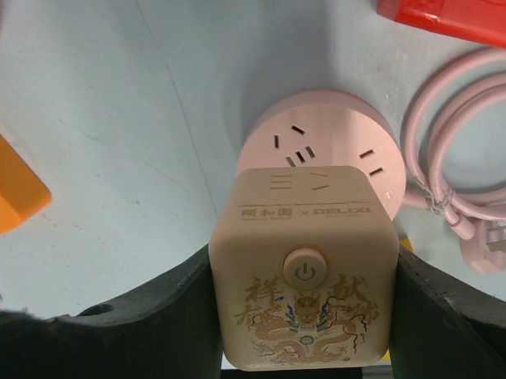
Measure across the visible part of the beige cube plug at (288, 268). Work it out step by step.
Physical size: about 5.3 cm
Edge pixels: (212, 271), (395, 265)
Size in the image = sqrt((395 - 212)^2 + (271 - 265)^2) = 183 px
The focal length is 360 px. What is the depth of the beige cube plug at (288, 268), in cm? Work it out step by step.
Depth = focal length * physical size / size in the image = 360 * 5.3 / 183 = 10.4 cm
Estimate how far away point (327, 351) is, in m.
0.112
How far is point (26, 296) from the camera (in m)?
0.303
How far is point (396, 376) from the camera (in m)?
0.118
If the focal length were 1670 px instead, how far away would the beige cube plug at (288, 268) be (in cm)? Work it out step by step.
Depth = focal length * physical size / size in the image = 1670 * 5.3 / 183 = 48.4 cm
